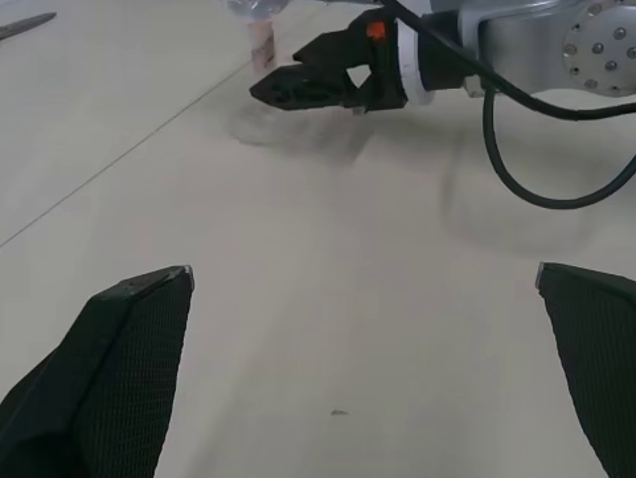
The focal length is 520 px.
Input: Estimate how far from the lens the spot at pixel column 558, row 41 is.
Output: approx. 271 millimeters
Input: Which of the spot at pixel column 218, row 105 or the spot at pixel column 98, row 309 is the shorter distance from the camera?
Output: the spot at pixel column 98, row 309
Input: If you stretched a string from the spot at pixel column 558, row 41 straight to the spot at pixel column 269, row 139, how long would it be?
Output: approx. 203 millimeters
Input: 180 millimeters: is the spot at pixel column 540, row 86 farther than that from the camera?
Output: yes
Input: What's the distance from my viewpoint to the spot at pixel column 438, row 409?
Output: approx. 217 millimeters
Input: Measure how far the spot at pixel column 218, row 105 and the spot at pixel column 540, row 86 are from each other.
Output: approx. 250 millimeters
Input: depth of the spot at pixel column 269, row 139
Output: approx. 387 millimeters
